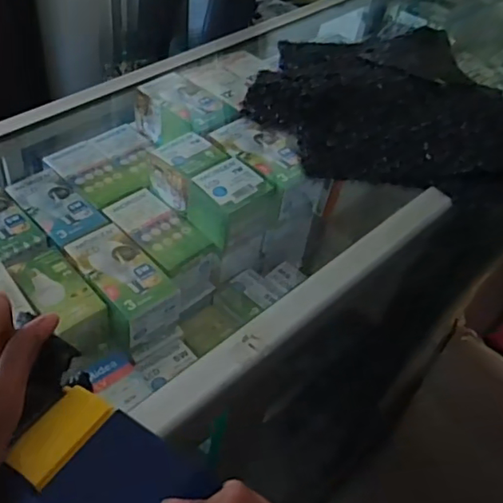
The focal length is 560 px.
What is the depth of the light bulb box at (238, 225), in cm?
59.6
